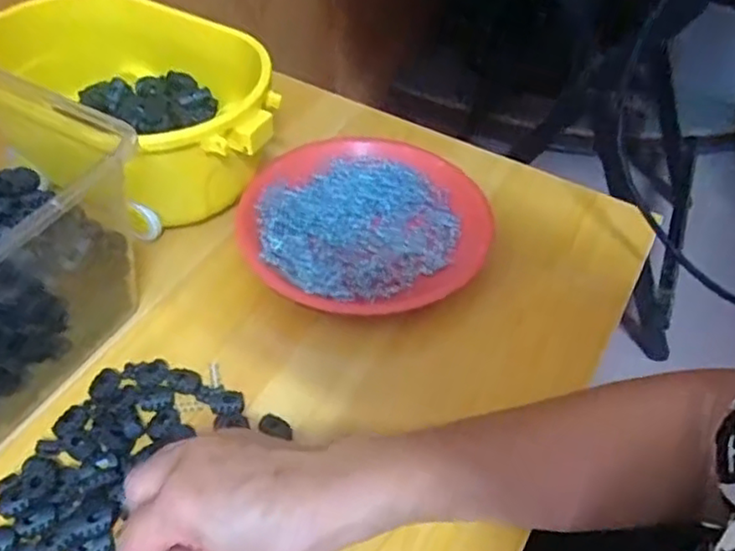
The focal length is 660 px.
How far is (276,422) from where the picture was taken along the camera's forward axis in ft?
1.361

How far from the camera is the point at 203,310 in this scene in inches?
20.44

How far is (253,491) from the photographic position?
28.5cm

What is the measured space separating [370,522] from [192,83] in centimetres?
44.0

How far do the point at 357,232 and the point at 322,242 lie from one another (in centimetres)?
3.1

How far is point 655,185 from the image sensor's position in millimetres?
1411

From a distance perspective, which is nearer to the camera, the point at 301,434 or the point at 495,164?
the point at 301,434

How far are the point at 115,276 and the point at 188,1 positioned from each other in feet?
2.068

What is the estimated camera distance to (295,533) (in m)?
0.283

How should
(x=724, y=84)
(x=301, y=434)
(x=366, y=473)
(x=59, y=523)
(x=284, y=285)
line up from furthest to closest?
1. (x=724, y=84)
2. (x=284, y=285)
3. (x=301, y=434)
4. (x=59, y=523)
5. (x=366, y=473)

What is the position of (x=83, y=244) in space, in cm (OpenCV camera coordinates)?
(-17.1, -1.9, 39.9)

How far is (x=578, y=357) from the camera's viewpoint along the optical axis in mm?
511

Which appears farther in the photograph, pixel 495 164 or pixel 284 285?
pixel 495 164

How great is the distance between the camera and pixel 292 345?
1.578 ft

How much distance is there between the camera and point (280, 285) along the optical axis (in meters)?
0.473

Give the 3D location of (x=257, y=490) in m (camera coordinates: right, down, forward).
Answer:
(-0.048, 0.094, 0.286)

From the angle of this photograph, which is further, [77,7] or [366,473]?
[77,7]

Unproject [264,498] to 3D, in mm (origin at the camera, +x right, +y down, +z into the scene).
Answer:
(-44, 97, 285)

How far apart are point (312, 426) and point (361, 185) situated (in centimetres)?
21.6

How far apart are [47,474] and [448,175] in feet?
1.232

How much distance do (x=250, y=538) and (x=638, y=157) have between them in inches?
51.29

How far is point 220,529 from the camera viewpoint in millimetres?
277

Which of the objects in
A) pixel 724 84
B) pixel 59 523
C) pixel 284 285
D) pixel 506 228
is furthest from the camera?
pixel 724 84
